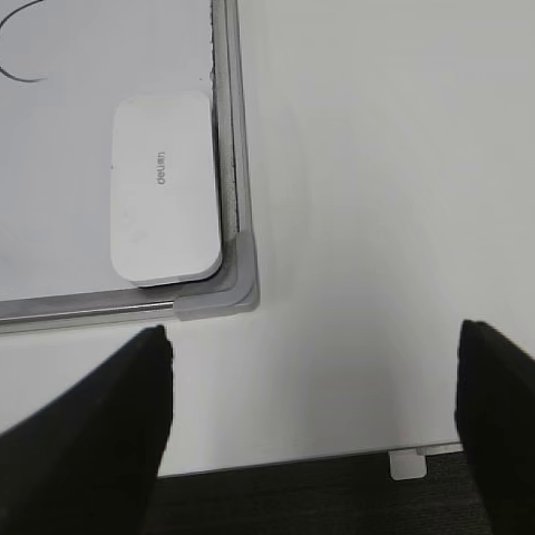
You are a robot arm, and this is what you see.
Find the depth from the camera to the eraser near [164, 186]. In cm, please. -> 32cm from the camera.
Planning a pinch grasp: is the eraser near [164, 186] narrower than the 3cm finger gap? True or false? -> False
